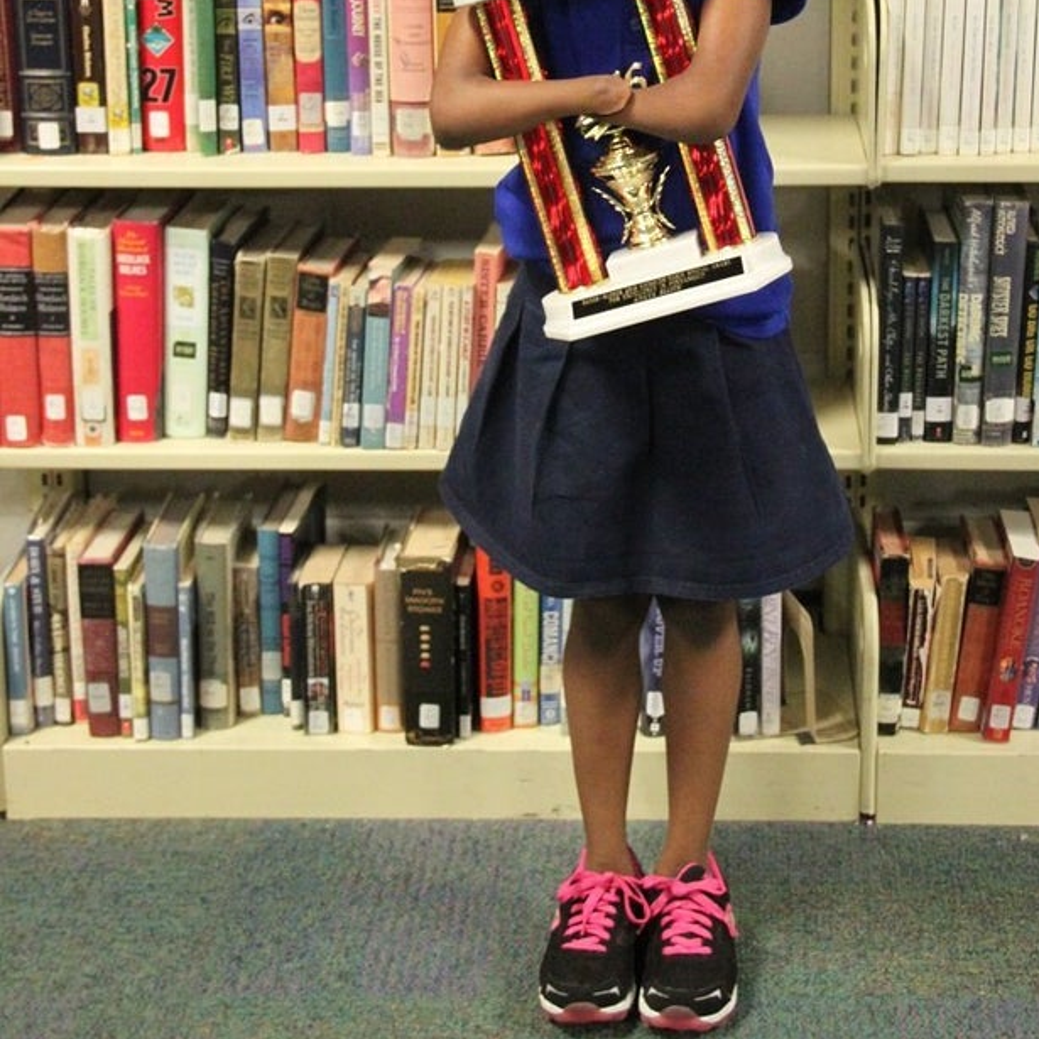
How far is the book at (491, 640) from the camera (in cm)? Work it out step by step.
Edge pixels: (488, 557), (494, 733)
Physical size ≈ 21.7 cm
Apparent size = √((494 − 488)² + (733 − 557)²) = 176 px
Focal length ≈ 1990 px
Distance = focal length × physical size ÷ apparent size = 1990 × 21.7 ÷ 176 = 245.4 cm
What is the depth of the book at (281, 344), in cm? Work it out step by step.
Edge pixels: (295, 227), (258, 438)
Physical size ≈ 26.1 cm
Apparent size = √((295 − 258)² + (438 − 227)²) = 214 px
Distance = focal length × physical size ÷ apparent size = 1990 × 26.1 ÷ 214 = 242.7 cm
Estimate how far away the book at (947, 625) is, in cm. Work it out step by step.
Edge pixels: (953, 542), (935, 734)
Physical size ≈ 23.8 cm
Apparent size = √((953 − 935)² + (734 − 542)²) = 193 px
Distance = focal length × physical size ÷ apparent size = 1990 × 23.8 ÷ 193 = 245.4 cm
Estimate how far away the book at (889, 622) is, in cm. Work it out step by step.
Edge pixels: (890, 512), (890, 734)
Physical size ≈ 27.4 cm
Apparent size = 734 − 512 = 222 px
Distance = focal length × physical size ÷ apparent size = 1990 × 27.4 ÷ 222 = 245.6 cm
